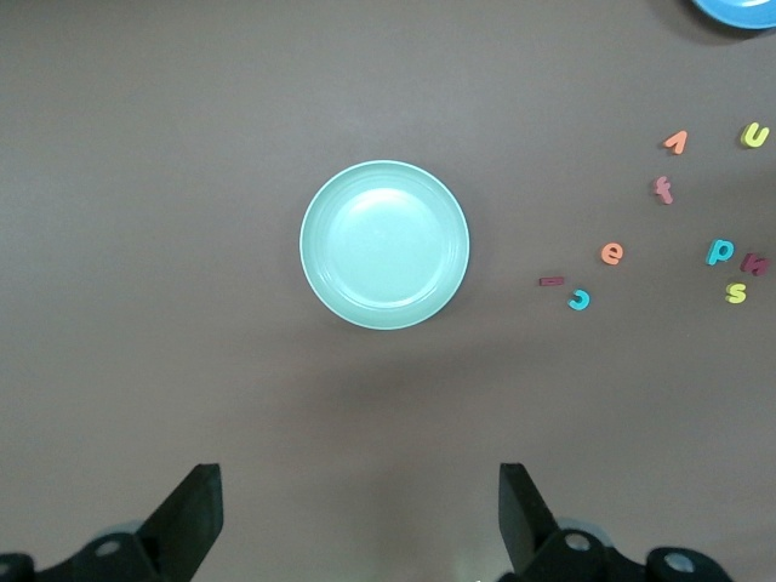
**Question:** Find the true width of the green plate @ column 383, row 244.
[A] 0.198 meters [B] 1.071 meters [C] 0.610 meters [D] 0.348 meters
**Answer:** A

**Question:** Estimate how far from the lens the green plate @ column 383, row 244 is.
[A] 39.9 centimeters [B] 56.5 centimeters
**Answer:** B

